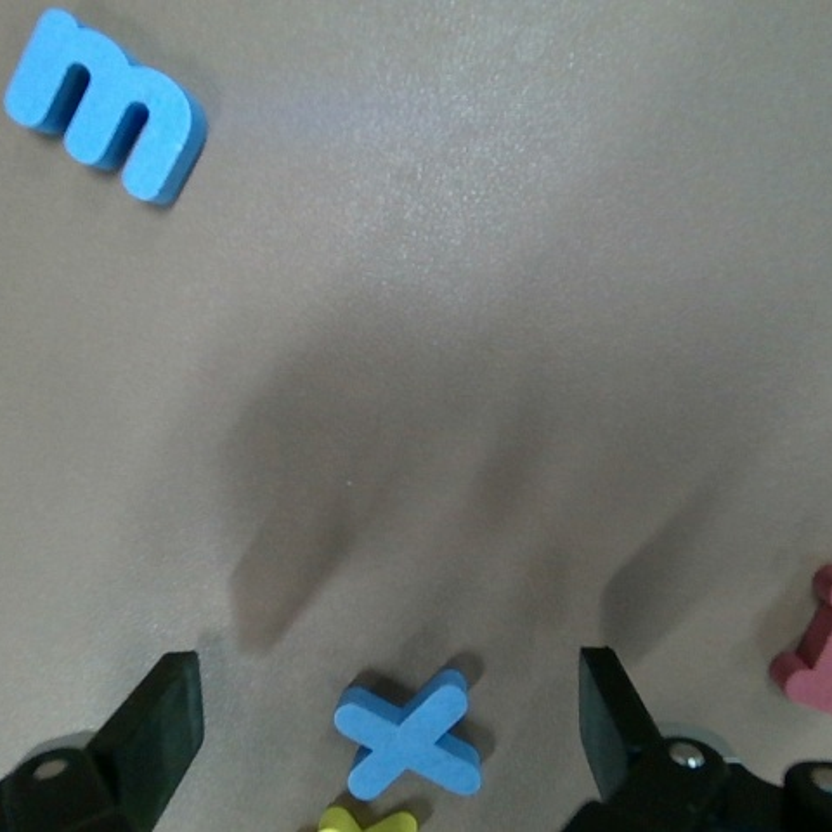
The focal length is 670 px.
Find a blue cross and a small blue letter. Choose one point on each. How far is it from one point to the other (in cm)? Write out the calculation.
Blue cross: pixel (406, 737), depth ≈ 15.4 cm
Small blue letter: pixel (78, 87), depth ≈ 13.8 cm
Offset in the image plane ≈ 15.7 cm
Depth offset = 15.4 - 13.8 = 1.6 cm
Total distance = sqrt(offset in the image plane^2 + depth offset^2) = sqrt(15.7^2 + 1.6^2) = 15.8 cm
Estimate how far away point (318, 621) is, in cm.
15.8
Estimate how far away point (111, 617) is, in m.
0.16
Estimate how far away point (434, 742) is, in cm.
15.4
